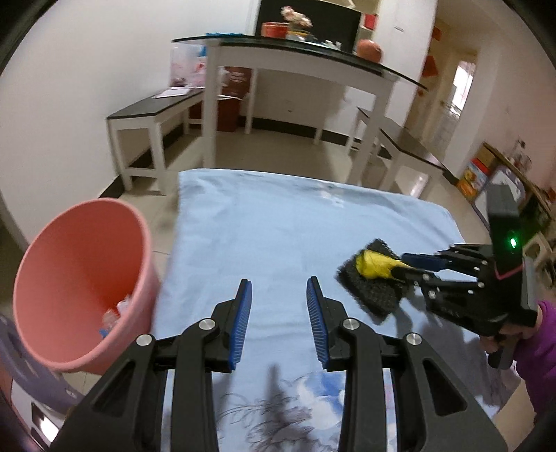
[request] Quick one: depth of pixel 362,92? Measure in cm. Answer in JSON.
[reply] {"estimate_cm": 147.3}
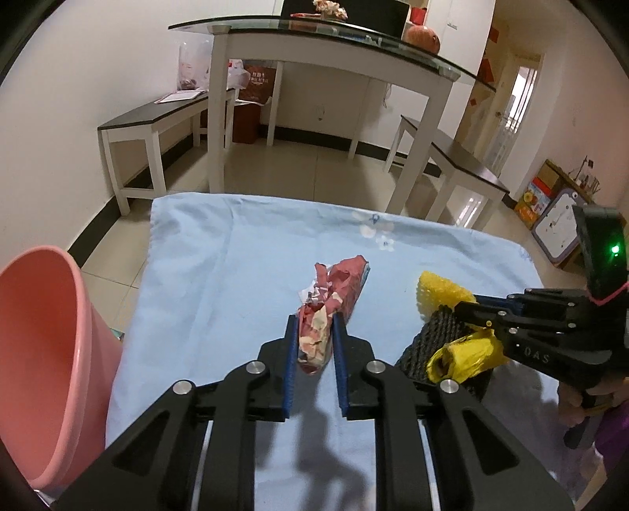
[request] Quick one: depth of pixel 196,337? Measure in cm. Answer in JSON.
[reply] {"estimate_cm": 14.4}
